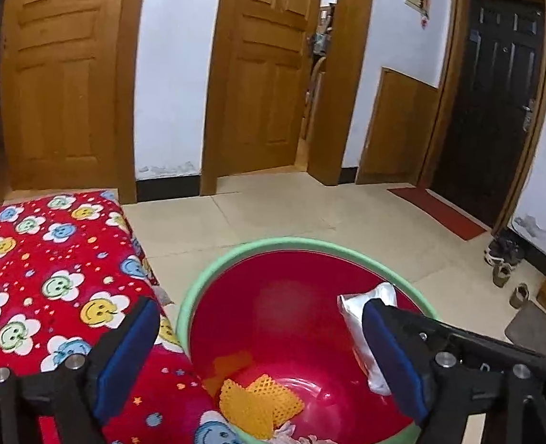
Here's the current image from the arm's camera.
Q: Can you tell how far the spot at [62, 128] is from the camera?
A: 126.0 cm
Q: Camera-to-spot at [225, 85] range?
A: 135.9 cm
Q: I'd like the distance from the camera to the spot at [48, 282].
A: 18.9 cm
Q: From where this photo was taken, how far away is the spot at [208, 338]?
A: 28.9 cm
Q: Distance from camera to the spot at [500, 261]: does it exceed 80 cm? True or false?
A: True
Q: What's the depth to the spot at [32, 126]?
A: 118.3 cm
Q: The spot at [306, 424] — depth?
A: 34.7 cm
